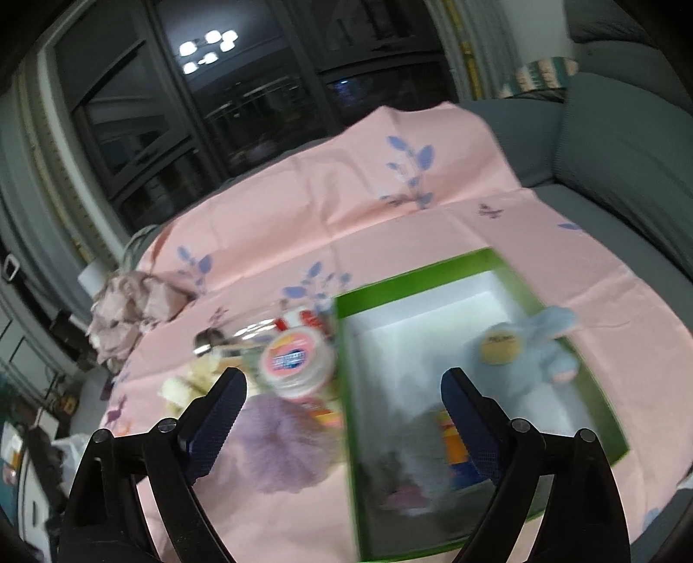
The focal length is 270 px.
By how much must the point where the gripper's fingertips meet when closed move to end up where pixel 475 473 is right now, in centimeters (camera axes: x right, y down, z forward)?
(9.5, 9.4, 1.9)

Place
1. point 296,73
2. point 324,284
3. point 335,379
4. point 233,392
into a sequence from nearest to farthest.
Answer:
point 233,392 → point 335,379 → point 324,284 → point 296,73

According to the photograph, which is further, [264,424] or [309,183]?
[309,183]

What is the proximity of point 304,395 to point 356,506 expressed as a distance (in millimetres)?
103

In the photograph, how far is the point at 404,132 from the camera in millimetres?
503

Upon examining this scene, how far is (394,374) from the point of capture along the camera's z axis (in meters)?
0.289

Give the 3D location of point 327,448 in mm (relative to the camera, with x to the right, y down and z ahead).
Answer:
(-16, 144, 226)

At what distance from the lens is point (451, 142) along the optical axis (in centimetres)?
49.9

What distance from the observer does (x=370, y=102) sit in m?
1.011

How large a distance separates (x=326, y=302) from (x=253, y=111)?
1095mm

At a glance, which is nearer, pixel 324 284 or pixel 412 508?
pixel 412 508

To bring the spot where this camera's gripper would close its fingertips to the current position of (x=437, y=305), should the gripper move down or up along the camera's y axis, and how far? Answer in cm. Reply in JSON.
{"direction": "up", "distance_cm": 2.6}

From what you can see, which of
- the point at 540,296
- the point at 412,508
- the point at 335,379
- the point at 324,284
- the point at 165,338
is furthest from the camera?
the point at 165,338

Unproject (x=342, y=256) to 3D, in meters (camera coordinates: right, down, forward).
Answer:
(-0.003, -0.077, 0.510)

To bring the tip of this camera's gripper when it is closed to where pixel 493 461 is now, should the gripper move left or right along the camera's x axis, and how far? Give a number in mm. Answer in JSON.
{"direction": "right", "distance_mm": 43}

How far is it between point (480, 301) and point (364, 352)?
164mm

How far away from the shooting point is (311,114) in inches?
40.24

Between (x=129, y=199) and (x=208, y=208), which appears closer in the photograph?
(x=208, y=208)

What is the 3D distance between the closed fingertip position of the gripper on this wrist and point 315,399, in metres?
0.112

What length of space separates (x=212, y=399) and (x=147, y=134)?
143.7cm

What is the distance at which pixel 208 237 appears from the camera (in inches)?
23.70

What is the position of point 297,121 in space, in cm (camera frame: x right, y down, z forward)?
(-21.8, -81.4, 103.9)

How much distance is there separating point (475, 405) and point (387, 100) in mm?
1358

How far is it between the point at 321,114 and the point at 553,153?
37.64 inches

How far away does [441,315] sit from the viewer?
326mm

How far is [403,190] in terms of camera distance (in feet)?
1.769

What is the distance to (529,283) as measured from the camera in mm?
315
